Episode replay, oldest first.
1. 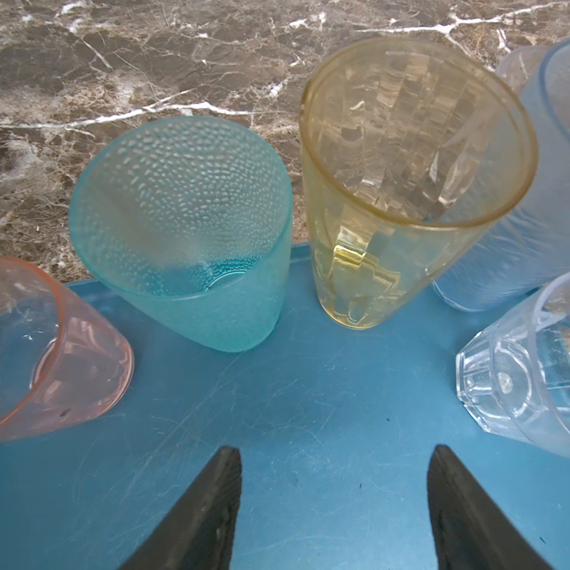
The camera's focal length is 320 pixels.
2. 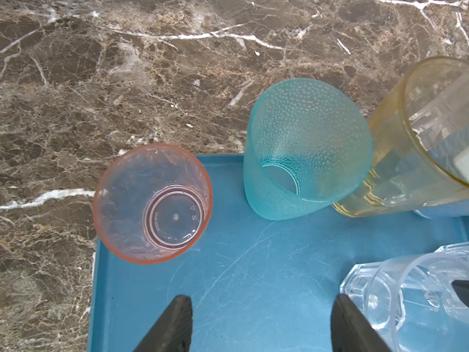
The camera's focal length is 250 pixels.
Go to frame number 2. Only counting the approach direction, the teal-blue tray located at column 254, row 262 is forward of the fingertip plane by 0.11 m.
